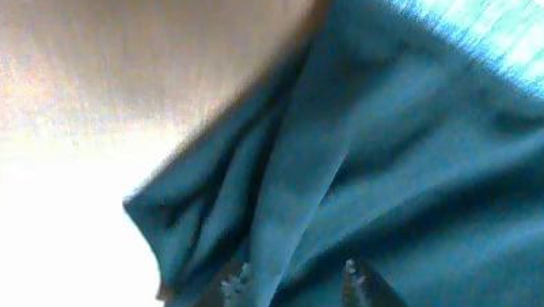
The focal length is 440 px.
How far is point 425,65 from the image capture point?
0.213 metres

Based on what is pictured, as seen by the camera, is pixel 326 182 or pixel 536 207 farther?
pixel 536 207

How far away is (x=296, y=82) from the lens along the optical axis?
0.663 feet

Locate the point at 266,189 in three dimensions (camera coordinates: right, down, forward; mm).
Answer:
(-2, 16, 197)

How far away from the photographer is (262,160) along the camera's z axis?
0.659 ft

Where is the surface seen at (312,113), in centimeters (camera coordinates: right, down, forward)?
(1.9, -1.9, 20.2)

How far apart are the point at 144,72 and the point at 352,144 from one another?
9.8 centimetres

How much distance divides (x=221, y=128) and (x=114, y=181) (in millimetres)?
50

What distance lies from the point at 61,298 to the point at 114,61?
0.327 ft

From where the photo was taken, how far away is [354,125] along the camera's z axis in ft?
0.672

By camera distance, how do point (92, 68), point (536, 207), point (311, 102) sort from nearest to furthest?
point (92, 68) < point (311, 102) < point (536, 207)

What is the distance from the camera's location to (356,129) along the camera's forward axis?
20.6 centimetres

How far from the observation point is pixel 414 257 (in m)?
0.223

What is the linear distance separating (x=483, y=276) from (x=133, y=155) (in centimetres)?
19.2

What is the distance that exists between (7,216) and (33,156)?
0.025 meters

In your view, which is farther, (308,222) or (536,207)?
(536,207)

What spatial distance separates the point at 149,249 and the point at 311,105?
95 millimetres

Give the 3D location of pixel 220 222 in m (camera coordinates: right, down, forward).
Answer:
(-0.022, 0.030, 0.199)

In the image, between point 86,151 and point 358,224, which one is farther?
point 358,224

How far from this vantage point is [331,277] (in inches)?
8.45

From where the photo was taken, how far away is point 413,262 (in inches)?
8.79

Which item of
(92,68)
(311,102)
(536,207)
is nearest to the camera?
(92,68)

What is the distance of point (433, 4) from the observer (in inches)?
8.11
